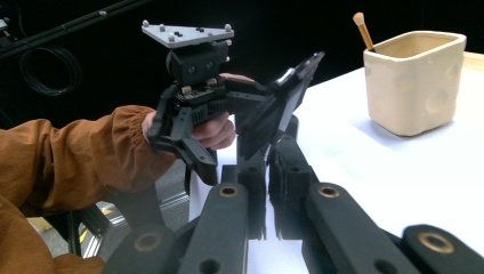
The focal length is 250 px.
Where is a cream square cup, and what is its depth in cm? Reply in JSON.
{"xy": [413, 63], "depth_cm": 26.8}
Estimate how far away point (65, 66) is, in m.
1.043
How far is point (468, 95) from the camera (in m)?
0.355
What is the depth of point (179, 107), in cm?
23.6
